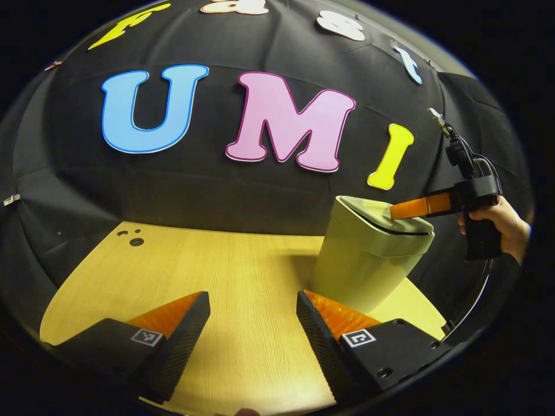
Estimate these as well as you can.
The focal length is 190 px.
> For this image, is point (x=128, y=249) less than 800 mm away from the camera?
Yep
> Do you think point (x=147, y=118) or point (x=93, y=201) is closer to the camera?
Point (x=147, y=118)
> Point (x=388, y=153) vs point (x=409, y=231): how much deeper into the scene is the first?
304 mm
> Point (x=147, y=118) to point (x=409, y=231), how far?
652 mm
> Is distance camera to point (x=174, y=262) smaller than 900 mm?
Yep
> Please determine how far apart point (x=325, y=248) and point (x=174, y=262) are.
409 mm
